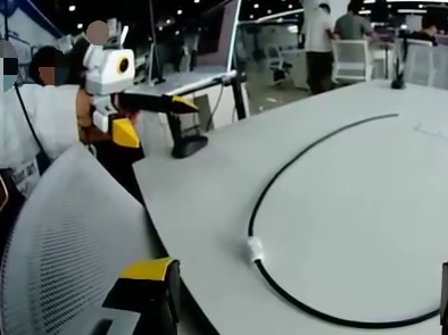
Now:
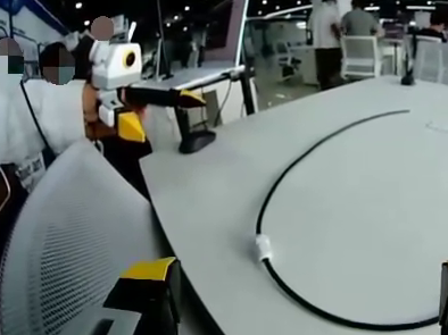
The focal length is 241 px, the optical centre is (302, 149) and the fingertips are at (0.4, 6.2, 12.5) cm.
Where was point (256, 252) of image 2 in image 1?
[249, 254]
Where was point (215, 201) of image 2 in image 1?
[208, 205]
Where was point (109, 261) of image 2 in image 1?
[105, 264]
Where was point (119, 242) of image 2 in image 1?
[115, 245]
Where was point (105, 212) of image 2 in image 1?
[100, 216]
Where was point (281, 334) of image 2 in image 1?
[274, 333]
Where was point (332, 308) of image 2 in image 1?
[323, 307]
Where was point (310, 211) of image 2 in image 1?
[301, 214]
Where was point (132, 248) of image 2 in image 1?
[127, 251]
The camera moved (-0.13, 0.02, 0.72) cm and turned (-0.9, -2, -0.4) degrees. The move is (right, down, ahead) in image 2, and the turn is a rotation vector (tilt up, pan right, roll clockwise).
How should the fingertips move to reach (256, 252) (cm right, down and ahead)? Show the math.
Same point in image 1: (249, 254)
Lens distortion: too large to triangulate
Depth by eye ≈ 25.2 cm
Right of the camera ≈ -5.2 cm
Down from the camera ≈ 11.7 cm
Offset = (right, down, depth) - fingertips = (-5.2, 11.7, 25.2) - (0.4, 6.2, 12.5) = (-5.6, 5.5, 12.7) cm
Is that point where the fingertips would close? no
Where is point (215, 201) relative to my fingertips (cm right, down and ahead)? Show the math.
Same point in image 1: (208, 205)
Lens distortion: small
With the camera's turn undone = (208, 205) rotated by (0.9, 2, 0.4) degrees = (218, 200)
Shift in x = 218 - 215 = 3 px, too small to triangulate
Depth by eye ≈ 34.3 cm
Right of the camera ≈ -13.2 cm
Down from the camera ≈ 8.0 cm
Offset = (right, down, depth) - fingertips = (-13.2, 8.0, 34.3) - (0.4, 6.2, 12.5) = (-13.6, 1.8, 21.8) cm
Is that point where the fingertips would close? no
